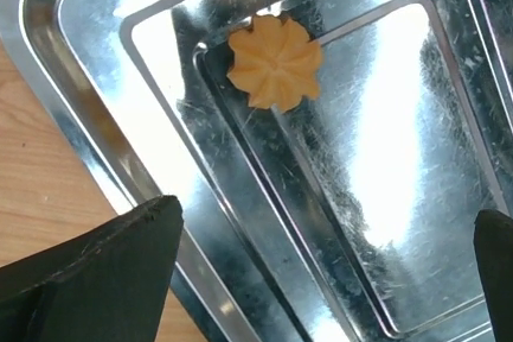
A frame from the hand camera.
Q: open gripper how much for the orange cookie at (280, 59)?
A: 1.5in
